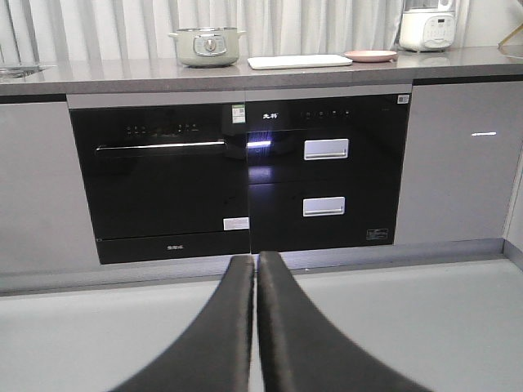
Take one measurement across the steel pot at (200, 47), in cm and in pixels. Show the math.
Actual size ≈ 23.8 cm
Edges: (176, 48), (237, 46)
Size in pixels = √((237 − 176)² + (48 − 46)²) = 61 px
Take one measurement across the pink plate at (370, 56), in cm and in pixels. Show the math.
Actual size ≈ 18.9 cm
Edges: (345, 56), (396, 56)
Size in pixels = 396 − 345 = 51 px
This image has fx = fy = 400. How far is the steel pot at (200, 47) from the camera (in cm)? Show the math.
Depth = focal length × actual size / size in pixels = 400 × 23.8 / 61 = 156.1 cm
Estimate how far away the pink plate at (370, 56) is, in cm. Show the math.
Depth = focal length × actual size / size in pixels = 400 × 18.9 / 51 = 148.2 cm
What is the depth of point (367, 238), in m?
1.65
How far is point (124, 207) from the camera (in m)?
1.50
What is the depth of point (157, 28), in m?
1.90
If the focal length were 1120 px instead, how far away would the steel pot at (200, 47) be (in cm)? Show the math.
Depth = focal length × actual size / size in pixels = 1120 × 23.8 / 61 = 437.0 cm
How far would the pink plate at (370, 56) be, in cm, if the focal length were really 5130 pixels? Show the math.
Depth = focal length × actual size / size in pixels = 5130 × 18.9 / 51 = 1901.1 cm
